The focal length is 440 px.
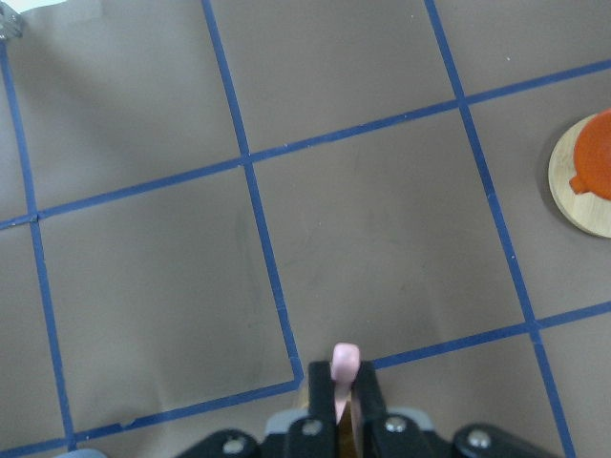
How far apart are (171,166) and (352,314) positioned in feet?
0.812

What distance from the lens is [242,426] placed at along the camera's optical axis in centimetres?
44.3

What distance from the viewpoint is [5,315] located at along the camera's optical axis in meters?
0.471

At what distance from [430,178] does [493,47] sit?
15.9cm

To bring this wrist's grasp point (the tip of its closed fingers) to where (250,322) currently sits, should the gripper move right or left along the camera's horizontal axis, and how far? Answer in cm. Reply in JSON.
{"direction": "left", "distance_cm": 7.0}

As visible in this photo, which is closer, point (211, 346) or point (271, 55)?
point (211, 346)

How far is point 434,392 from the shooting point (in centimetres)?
43.6

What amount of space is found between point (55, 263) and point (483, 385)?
18.01 inches

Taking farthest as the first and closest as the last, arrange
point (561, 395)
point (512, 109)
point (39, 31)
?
point (39, 31)
point (512, 109)
point (561, 395)

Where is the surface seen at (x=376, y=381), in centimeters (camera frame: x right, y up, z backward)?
(2.2, -4.9, -14.3)

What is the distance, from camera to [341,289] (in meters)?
0.452

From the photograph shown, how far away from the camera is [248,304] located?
0.456 meters

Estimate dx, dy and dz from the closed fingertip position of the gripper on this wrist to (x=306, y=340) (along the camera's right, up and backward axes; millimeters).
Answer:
(-12, -55, -288)

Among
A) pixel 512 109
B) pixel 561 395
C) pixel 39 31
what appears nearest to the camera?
pixel 561 395

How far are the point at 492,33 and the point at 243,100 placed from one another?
0.275 meters

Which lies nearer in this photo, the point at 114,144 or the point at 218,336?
the point at 218,336

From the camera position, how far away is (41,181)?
0.485 m

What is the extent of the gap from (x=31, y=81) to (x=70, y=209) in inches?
6.17

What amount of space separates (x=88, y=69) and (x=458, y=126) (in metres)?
0.411

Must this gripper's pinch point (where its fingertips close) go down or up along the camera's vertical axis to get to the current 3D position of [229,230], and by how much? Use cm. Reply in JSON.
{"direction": "up", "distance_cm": 5.6}

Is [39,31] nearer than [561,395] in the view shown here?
No

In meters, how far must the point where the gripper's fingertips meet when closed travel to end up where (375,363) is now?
0.297

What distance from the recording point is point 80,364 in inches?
18.12

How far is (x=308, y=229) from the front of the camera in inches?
18.12

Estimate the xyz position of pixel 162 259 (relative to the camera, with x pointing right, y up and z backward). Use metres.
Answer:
(-0.152, -0.032, -0.467)

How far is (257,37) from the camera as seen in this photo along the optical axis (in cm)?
48.8

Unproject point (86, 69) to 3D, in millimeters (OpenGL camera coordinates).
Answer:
(-248, 180, -497)
